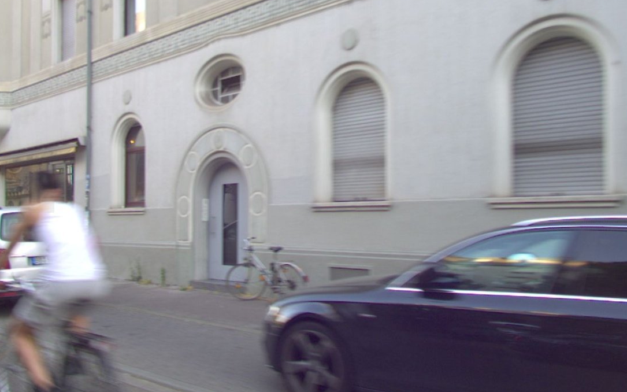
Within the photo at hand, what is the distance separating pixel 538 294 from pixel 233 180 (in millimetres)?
7072

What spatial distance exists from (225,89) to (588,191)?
783 centimetres

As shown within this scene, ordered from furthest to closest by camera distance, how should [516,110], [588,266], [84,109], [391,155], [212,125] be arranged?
[84,109]
[212,125]
[391,155]
[516,110]
[588,266]

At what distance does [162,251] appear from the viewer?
11733 mm

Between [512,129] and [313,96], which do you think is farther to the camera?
[313,96]

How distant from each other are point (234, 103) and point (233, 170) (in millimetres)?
1255

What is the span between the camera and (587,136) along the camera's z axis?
710 cm

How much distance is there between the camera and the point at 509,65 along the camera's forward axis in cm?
756

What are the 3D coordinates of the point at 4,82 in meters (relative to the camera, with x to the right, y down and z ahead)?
(-9.22, -3.30, 16.78)

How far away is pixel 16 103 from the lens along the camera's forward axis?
16.6m

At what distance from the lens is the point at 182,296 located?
10.7 metres

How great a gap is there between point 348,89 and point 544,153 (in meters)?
3.28

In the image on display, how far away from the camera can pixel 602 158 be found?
6.97m

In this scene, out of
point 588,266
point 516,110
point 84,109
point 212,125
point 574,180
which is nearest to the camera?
point 588,266

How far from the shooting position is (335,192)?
9.44 metres

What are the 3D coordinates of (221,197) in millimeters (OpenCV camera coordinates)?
(-1829, 30, 11250)

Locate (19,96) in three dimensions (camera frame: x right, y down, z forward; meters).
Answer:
(-8.53, -2.82, 16.34)

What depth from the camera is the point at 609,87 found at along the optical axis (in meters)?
6.88

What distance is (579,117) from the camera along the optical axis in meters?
7.16

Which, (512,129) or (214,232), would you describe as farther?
(214,232)

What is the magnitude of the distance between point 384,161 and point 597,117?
2.94m

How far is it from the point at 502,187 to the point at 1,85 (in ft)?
50.0
